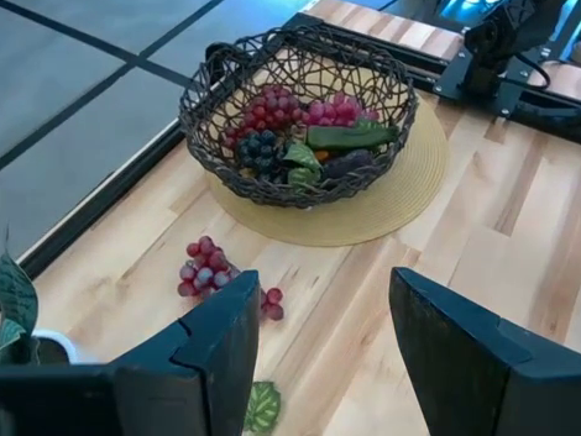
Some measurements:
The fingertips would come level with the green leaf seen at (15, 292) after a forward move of 183 millimeters.
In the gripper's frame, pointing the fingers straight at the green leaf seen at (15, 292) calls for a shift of 230 millimeters to the left and 111 millimeters down.
